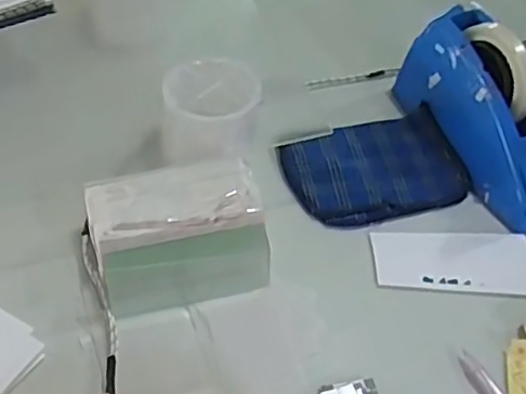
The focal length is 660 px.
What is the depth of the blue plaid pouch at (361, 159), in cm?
64.4
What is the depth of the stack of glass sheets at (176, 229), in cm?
56.7
